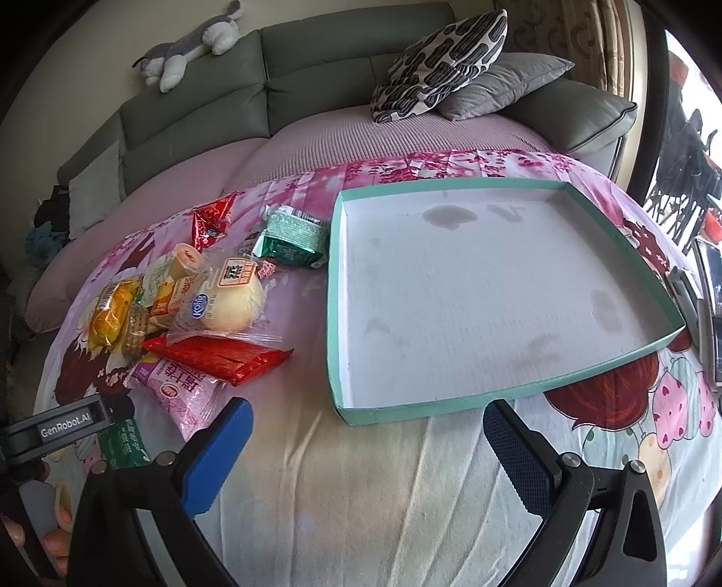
### What distance separates point (x=184, y=260) from the camera? Answer in a sentence.
The depth is 25.8 cm.

### Need depth of point (x=587, y=252) from the camera. Tell me briefly.
21.0 cm or so.

### Out of point (x=589, y=380) and point (x=171, y=246), which is closer in? Answer in a sentence.
Point (x=589, y=380) is in front.

### So how far away from us is point (x=220, y=331) in this picture? Answer in a sentence.
Its depth is about 17.5 cm.

